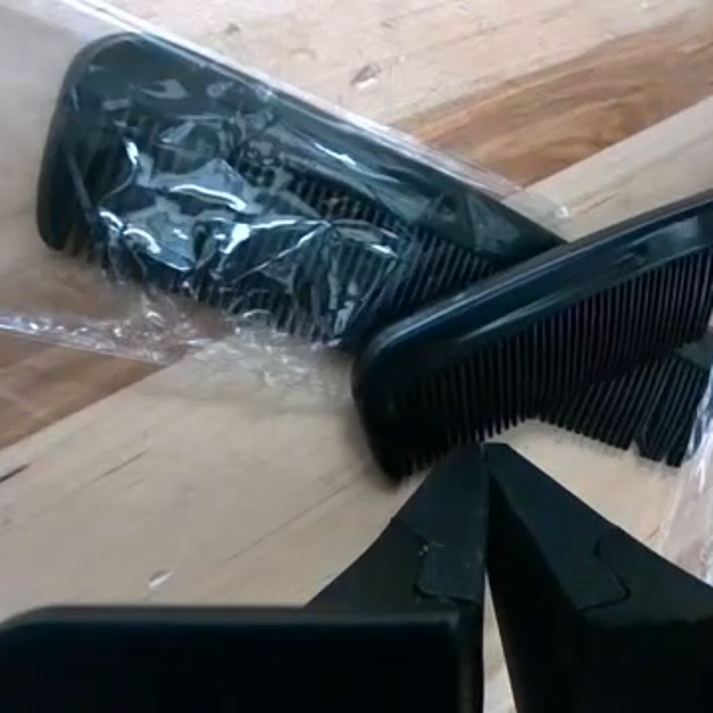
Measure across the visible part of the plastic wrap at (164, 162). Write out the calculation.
Actual size ≈ 3.8 cm
Edges: (130, 354), (185, 50)
Size in the image = √((185 - 130)² + (354 - 50)²) = 309 px
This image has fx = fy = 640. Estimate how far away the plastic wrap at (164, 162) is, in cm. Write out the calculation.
Depth = focal length × actual size / size in the image = 640 × 3.8 / 309 = 7.9 cm
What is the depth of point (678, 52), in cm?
11.8
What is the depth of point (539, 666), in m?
0.068
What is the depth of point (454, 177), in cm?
9.8
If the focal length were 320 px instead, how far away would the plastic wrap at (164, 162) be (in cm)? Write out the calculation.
Depth = focal length × actual size / size in the image = 320 × 3.8 / 309 = 3.9 cm
